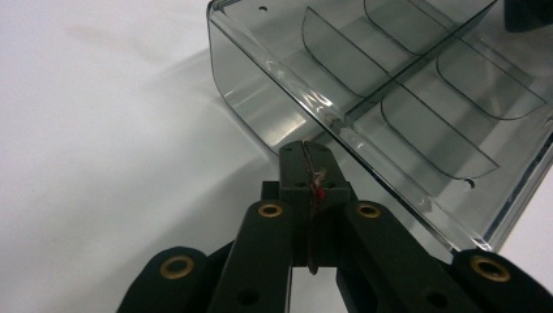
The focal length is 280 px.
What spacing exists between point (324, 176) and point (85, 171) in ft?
0.336

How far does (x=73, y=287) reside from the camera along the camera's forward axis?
0.100 metres

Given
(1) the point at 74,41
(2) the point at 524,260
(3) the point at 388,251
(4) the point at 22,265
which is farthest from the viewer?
(1) the point at 74,41

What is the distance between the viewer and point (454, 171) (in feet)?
0.492

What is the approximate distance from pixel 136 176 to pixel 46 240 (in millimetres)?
38

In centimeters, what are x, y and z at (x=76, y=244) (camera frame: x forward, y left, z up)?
(10.7, 7.6, -3.3)

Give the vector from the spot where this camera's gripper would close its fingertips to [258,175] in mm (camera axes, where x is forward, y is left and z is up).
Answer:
(17, 18, -1)

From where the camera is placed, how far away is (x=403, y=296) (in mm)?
48

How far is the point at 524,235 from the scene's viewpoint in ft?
0.435

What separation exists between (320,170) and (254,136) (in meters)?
0.062

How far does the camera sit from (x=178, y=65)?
15.3cm

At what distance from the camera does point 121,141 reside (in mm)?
128

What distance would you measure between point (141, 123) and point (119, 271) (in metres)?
0.066

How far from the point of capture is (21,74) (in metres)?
0.136

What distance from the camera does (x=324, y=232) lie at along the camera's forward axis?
0.078 meters

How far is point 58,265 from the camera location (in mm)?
103

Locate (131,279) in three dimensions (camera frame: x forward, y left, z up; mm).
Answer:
(104, 54, -46)

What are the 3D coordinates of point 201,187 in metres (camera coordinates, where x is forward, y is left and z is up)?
(0.124, 0.033, -0.013)

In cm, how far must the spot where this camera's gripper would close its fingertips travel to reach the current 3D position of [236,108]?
5.4

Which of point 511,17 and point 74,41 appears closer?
point 74,41

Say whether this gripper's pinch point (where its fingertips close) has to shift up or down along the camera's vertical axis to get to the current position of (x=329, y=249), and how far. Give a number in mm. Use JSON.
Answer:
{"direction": "down", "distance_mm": 18}

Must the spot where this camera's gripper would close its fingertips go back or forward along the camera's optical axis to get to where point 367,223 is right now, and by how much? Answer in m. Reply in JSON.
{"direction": "back", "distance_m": 0.047}

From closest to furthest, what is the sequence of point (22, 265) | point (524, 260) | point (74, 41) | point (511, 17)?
point (22, 265)
point (524, 260)
point (74, 41)
point (511, 17)

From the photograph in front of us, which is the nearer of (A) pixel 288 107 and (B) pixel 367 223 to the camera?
(B) pixel 367 223

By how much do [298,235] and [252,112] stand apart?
83 millimetres

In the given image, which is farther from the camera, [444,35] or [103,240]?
[444,35]

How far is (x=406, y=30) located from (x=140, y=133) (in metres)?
0.184
